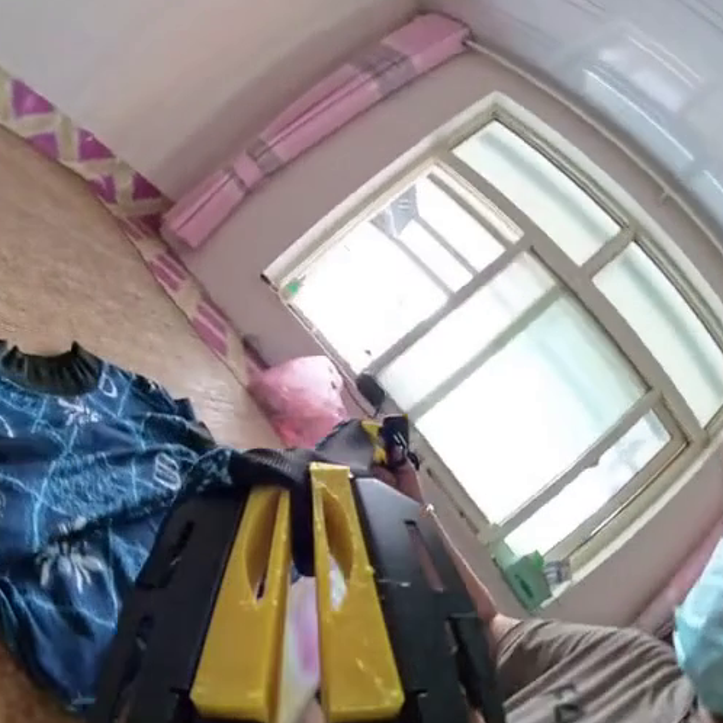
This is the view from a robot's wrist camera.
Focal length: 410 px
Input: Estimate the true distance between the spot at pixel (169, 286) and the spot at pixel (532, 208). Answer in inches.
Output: 85.4
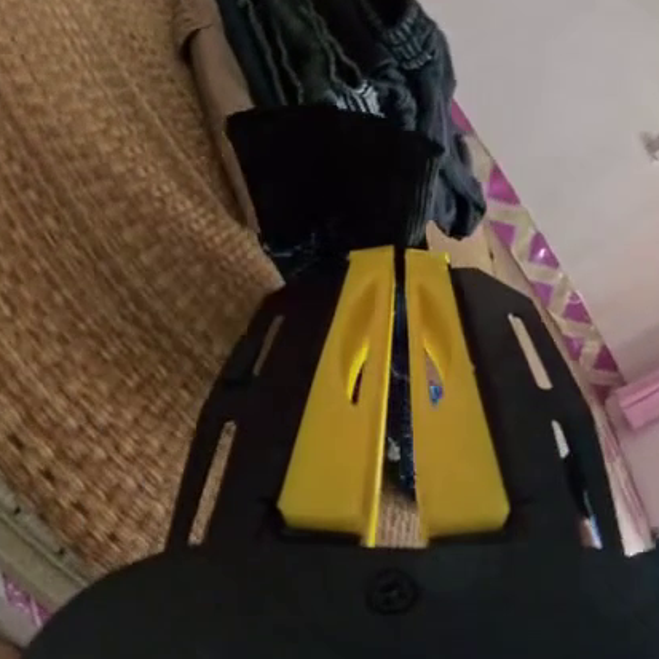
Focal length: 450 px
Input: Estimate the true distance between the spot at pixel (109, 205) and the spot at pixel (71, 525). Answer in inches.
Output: 7.0
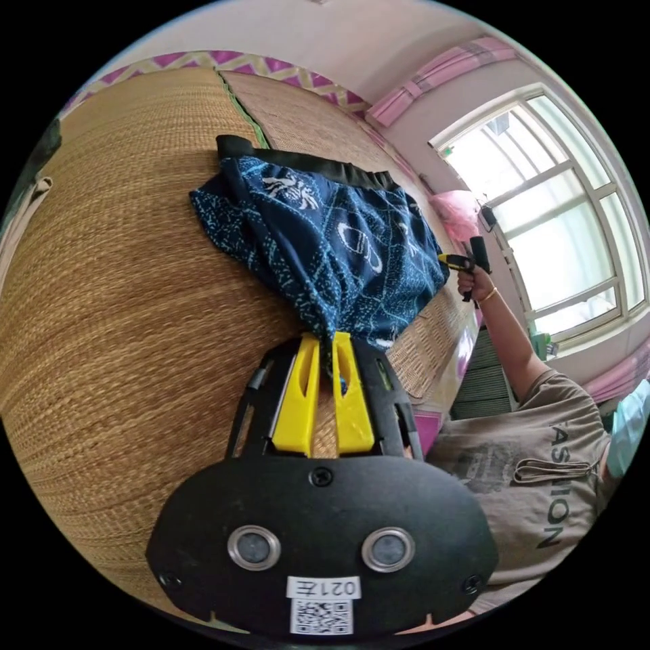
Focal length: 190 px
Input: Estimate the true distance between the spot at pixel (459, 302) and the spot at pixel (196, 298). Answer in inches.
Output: 31.2
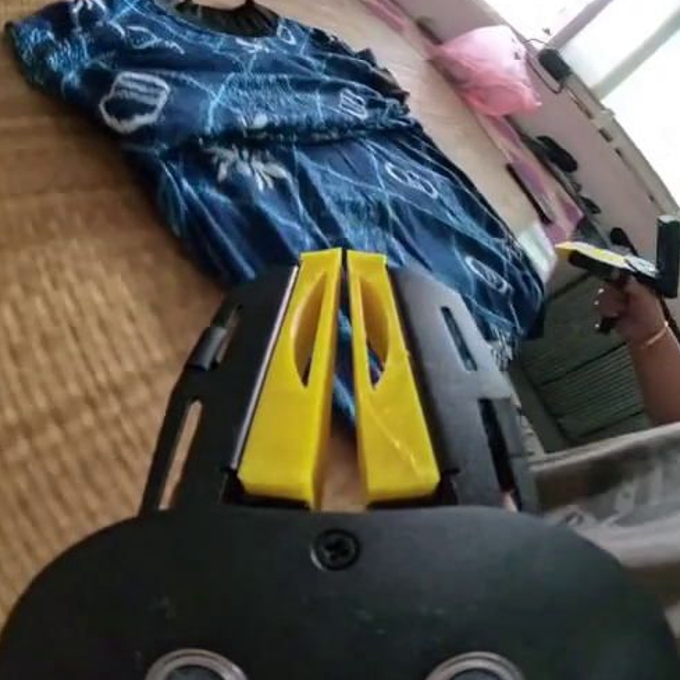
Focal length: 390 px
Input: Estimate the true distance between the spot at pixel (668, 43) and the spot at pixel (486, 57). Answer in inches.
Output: 46.6
